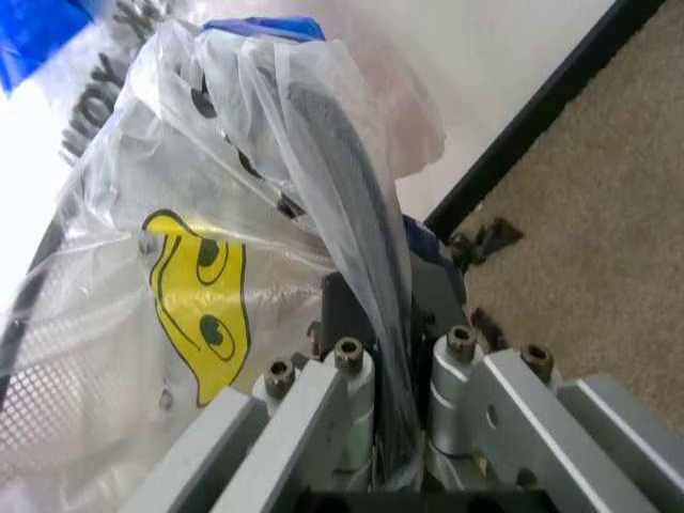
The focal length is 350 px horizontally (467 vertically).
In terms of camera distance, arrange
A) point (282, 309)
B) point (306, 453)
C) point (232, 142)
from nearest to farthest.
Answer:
point (306, 453)
point (232, 142)
point (282, 309)

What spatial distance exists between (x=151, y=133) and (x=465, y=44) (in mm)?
376

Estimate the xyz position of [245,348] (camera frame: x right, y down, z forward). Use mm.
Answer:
(-43, 31, 158)

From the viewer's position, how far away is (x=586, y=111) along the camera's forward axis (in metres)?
0.46

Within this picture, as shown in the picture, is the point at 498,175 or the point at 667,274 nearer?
the point at 667,274

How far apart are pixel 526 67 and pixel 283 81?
44.6 centimetres

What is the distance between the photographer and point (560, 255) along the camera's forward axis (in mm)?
427

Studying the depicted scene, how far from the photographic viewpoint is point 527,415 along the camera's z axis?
6.4 cm

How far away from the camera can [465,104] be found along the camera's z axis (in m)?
0.45

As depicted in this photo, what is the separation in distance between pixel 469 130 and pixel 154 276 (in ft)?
1.40

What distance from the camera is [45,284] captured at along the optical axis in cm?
17.0

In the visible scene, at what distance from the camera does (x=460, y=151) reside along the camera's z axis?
0.48 meters

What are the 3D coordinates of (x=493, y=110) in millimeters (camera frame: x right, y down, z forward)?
(205, -148, 462)

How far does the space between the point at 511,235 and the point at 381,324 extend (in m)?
0.45

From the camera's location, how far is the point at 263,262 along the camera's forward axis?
0.492ft

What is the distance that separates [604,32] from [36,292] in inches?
23.38

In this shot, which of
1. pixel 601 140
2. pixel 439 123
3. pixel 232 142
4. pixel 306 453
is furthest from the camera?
pixel 601 140

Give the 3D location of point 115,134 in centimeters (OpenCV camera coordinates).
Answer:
(-10.2, -4.3, 15.7)

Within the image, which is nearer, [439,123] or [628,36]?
[439,123]

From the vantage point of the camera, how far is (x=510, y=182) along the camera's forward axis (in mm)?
503

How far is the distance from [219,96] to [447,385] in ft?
0.35

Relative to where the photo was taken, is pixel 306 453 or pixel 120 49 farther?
pixel 120 49

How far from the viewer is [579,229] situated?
41.9 cm
